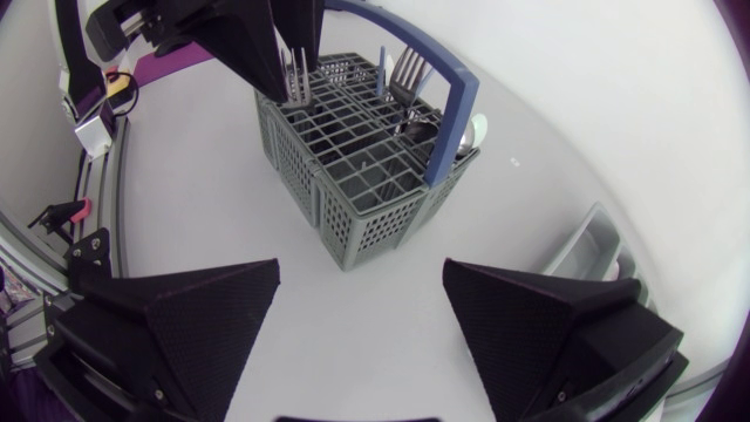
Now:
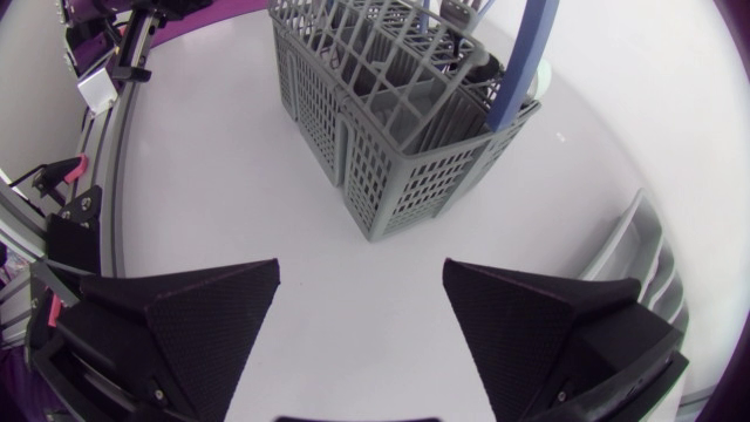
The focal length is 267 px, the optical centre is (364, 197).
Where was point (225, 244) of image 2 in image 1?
hidden
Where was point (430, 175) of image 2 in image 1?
[383, 223]
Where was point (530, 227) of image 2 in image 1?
[485, 250]
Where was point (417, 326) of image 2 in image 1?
[385, 338]
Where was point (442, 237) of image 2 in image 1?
[405, 264]
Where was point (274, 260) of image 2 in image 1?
on the gripper
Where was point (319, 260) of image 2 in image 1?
[301, 288]
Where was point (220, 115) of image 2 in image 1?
[209, 161]
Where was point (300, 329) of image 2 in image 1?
[289, 344]
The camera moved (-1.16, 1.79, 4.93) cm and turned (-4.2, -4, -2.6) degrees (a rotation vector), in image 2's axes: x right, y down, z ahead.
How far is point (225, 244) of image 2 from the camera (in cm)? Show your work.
Same point in image 1: hidden, so can't triangulate
Depth ≈ 20.7 cm
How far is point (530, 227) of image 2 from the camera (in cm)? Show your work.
Same point in image 1: (485, 250)
Lens distortion: too large to triangulate
Depth ≈ 25.2 cm
